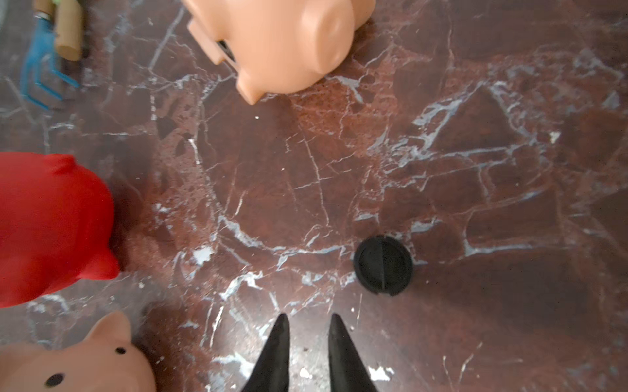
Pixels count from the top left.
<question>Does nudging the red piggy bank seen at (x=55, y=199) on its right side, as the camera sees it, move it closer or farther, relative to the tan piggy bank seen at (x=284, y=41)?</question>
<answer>farther</answer>
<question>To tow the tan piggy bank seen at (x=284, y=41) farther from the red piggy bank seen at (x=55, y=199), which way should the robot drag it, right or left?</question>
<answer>right</answer>
